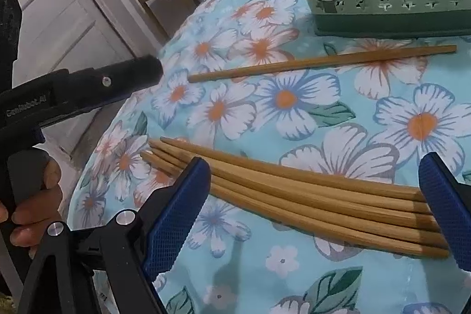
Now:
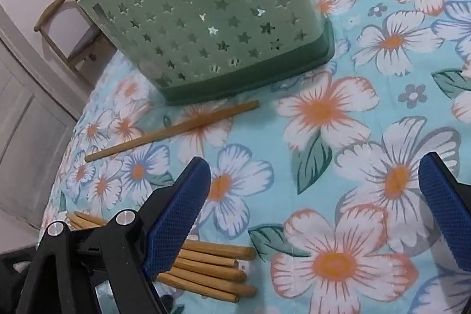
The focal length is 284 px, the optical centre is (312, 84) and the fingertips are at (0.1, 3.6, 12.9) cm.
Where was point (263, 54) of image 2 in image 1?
[462, 3]
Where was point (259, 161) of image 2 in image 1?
[466, 104]
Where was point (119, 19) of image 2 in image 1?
out of view
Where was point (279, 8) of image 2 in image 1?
out of view
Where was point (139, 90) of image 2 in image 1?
[279, 15]
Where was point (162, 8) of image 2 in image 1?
out of view
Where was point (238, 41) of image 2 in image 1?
out of view
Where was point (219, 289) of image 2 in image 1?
[428, 245]
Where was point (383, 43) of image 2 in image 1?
out of view
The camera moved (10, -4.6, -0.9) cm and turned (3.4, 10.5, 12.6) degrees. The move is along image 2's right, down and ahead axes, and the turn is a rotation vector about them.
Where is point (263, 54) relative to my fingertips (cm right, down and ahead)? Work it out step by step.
Same point in image 1: (462, 3)
Lens distortion: too large to triangulate
Depth: about 21.5 cm
Right of the camera = (x - centre x) * depth / focal length = (263 - 312) * 21.5 / 284 = -3.7 cm
Down from the camera = (y - centre y) * depth / focal length = (54 - 84) * 21.5 / 284 = -2.3 cm
Offset = (right, down, depth) - fingertips = (-3.7, -2.3, 21.5) - (0.1, 3.6, 12.9) = (-3.8, -5.9, 8.6) cm
Between the fingers? no
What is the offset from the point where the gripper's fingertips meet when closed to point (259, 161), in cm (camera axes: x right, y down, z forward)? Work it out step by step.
Same point in image 1: (466, 104)
Lens distortion: too large to triangulate
Depth: about 17.6 cm
Right of the camera: about -3.4 cm
Down from the camera: about 5.0 cm
Offset = (right, down, depth) - fingertips = (-3.4, 5.0, 17.6) - (0.1, 3.6, 12.9) = (-3.5, 1.4, 4.7) cm
Between the fingers? no
